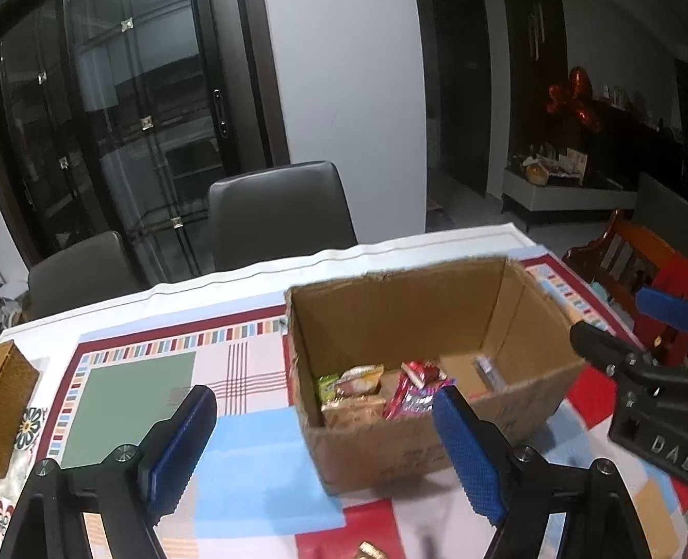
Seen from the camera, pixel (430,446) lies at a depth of 208 mm.
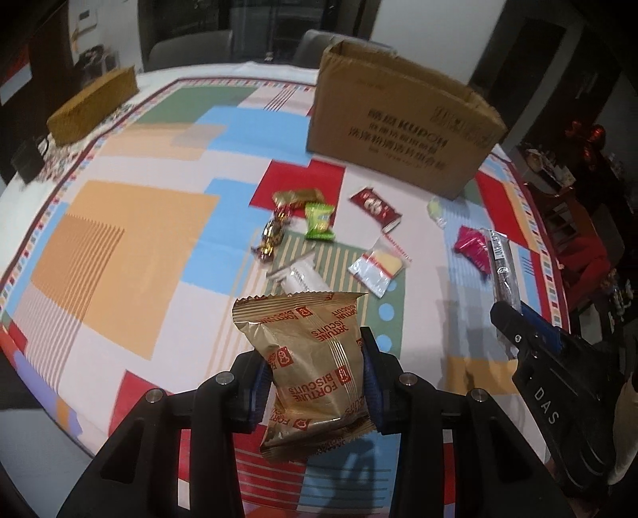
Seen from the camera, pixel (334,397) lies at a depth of 85 mm.
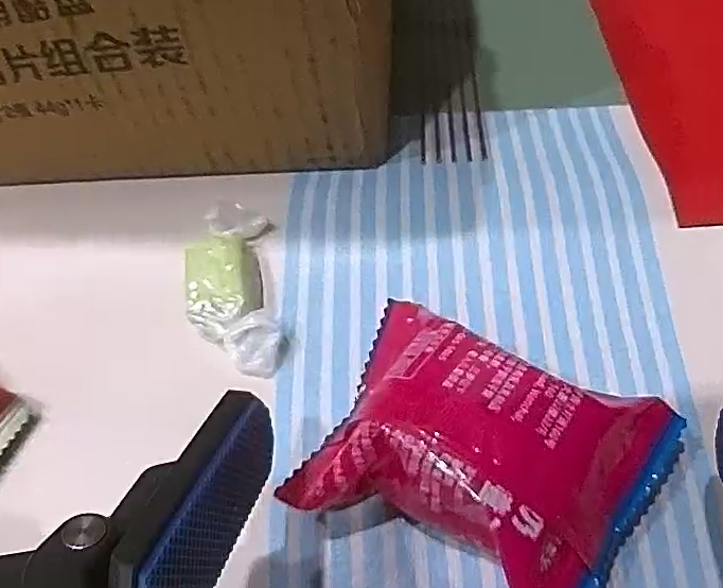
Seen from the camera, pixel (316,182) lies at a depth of 191 mm.
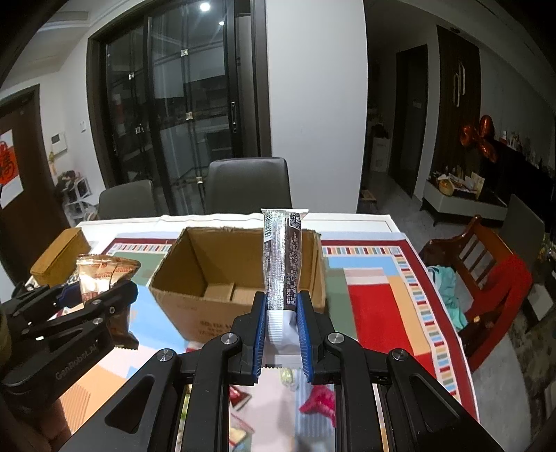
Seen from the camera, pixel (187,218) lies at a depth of 701 mm.
